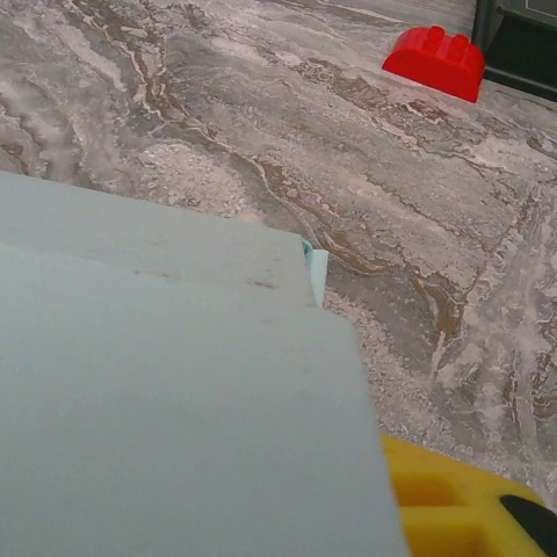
The side offset from the fingertips to the red block works out to 0.086m right.
To be level with the red block, the gripper must still advance 0.235m.
The up/down offset of the red block from the tool axis, in the end effector's frame, is 0.075m up.
